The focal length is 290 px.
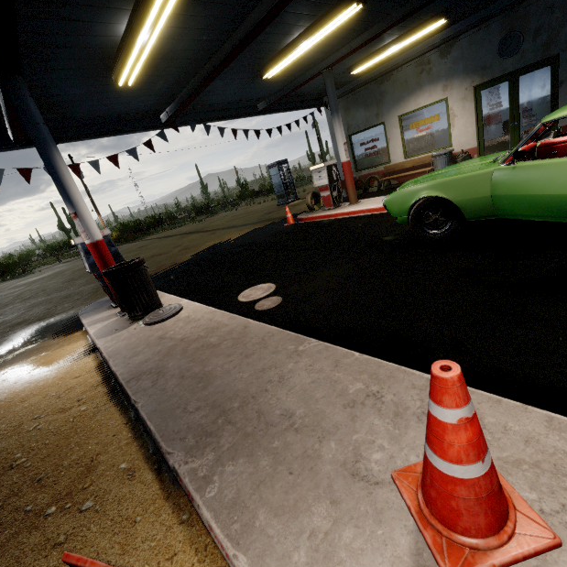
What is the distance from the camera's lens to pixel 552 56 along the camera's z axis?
7.69 m

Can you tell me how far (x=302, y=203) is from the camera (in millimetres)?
16906

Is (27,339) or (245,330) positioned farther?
(27,339)

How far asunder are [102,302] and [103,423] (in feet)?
16.1

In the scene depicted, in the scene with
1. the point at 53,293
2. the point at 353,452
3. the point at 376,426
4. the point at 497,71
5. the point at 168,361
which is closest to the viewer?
the point at 353,452

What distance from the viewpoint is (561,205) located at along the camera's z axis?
317 centimetres

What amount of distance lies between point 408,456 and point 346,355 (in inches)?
37.1

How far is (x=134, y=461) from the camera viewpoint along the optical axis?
87.8 inches

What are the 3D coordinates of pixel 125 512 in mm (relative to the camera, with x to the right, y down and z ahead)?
(-986, 1427, 1823)

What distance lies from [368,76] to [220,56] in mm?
7526

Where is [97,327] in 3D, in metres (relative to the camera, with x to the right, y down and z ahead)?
(-3.25, 0.77, 5.11)

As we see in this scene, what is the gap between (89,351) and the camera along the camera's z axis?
477 centimetres

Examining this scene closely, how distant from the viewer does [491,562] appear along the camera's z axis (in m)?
1.02

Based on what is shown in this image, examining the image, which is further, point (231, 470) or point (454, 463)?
point (231, 470)

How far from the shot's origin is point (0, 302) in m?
12.1

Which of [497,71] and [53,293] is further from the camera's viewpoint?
[53,293]

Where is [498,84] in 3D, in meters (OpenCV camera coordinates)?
(6.41, -5.91, 8.74)

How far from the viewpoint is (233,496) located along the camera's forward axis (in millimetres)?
1534

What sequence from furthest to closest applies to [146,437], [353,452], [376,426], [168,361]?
[168,361] → [146,437] → [376,426] → [353,452]

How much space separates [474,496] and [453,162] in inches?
466

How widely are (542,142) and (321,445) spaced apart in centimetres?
587

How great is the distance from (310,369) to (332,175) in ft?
27.9

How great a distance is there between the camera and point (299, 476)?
5.03 feet
